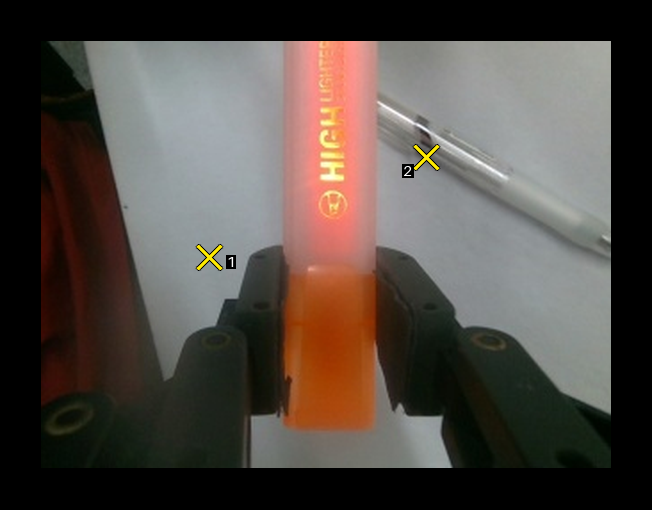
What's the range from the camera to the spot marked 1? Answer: The picture puts the spot marked 1 at a depth of 172 mm.
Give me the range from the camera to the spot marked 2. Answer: Looking through the camera, the spot marked 2 is about 168 mm away.
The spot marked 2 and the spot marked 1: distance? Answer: The Euclidean distance from the spot marked 2 to the spot marked 1 measures 105 mm.
